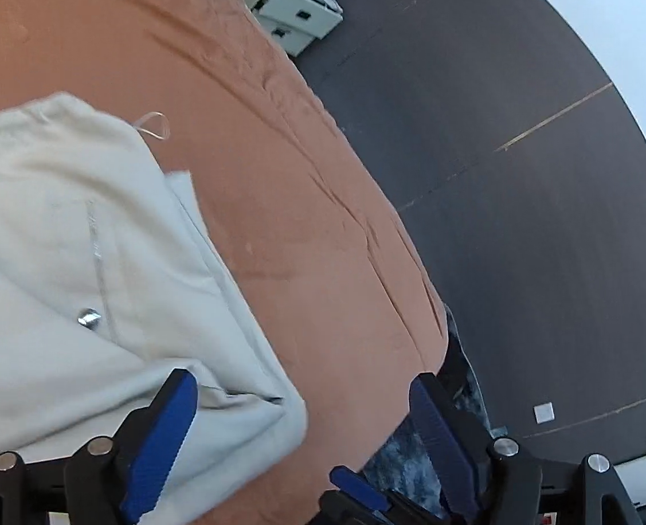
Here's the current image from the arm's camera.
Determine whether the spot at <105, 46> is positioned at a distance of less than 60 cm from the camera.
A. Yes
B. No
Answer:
A
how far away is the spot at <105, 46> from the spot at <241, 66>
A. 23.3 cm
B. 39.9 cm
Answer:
A
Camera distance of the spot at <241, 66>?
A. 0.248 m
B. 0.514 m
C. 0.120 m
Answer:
B
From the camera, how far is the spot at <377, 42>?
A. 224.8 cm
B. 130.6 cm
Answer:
B
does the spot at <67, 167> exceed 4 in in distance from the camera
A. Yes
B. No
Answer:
A
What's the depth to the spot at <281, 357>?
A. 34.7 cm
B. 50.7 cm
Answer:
A
